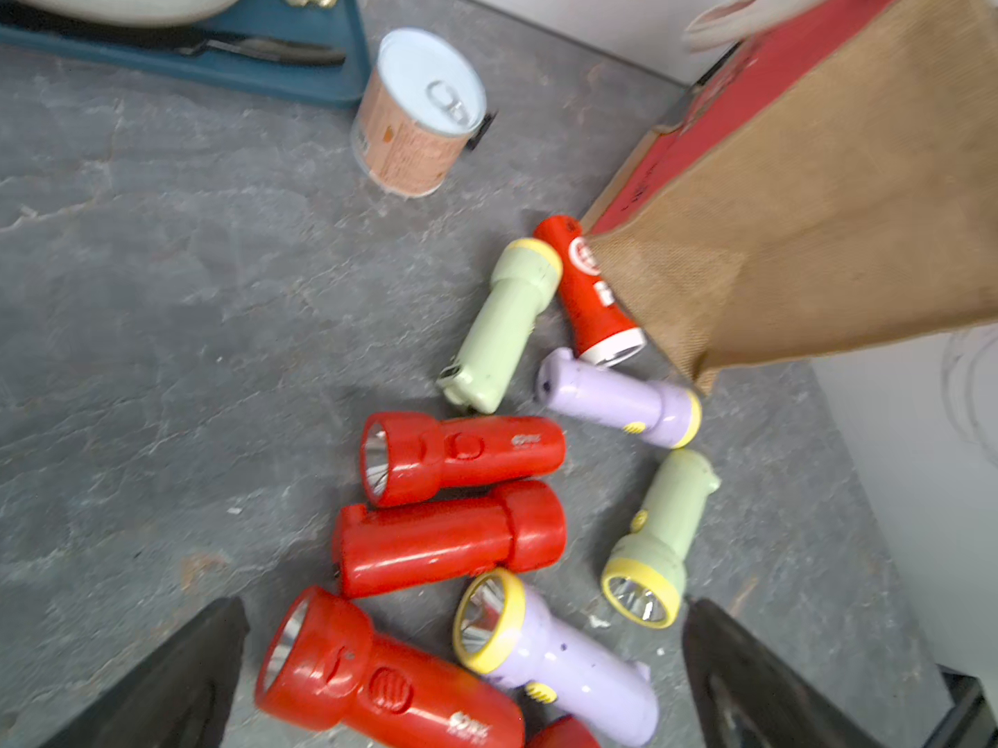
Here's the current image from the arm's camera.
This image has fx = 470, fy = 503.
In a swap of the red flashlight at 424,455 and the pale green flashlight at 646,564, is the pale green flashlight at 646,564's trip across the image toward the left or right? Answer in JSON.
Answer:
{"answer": "left"}
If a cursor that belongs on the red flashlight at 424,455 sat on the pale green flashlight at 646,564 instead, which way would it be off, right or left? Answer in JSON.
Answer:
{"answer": "right"}
